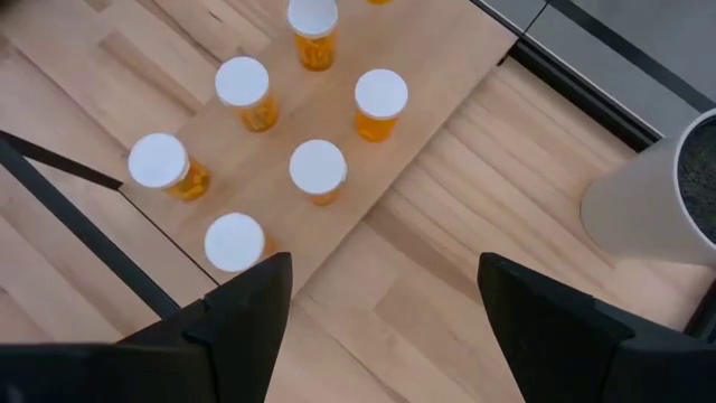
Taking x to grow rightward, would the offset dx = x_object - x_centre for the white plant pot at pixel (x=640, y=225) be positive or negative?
positive
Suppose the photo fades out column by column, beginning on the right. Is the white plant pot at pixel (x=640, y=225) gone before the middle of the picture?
yes
